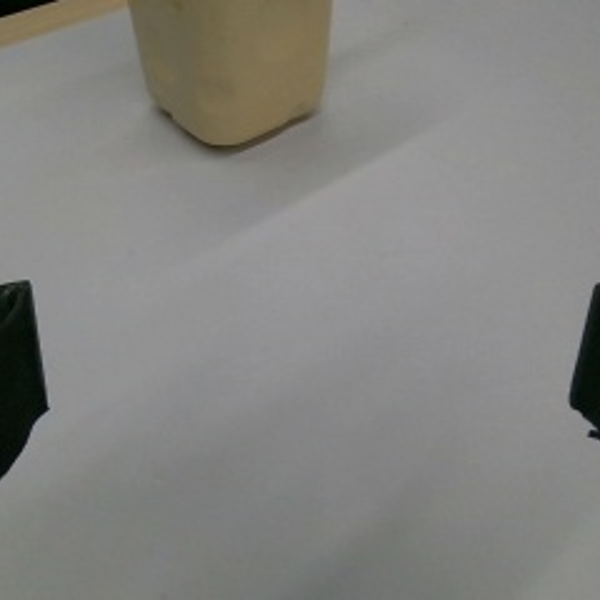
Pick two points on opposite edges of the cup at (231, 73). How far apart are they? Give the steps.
Physical size ≈ 9.8 cm
Edges: (143, 73), (326, 73)
Apparent size = 326 - 143 = 183 px
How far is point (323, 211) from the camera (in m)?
0.256
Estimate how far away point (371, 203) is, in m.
0.259
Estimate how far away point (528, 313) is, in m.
0.217
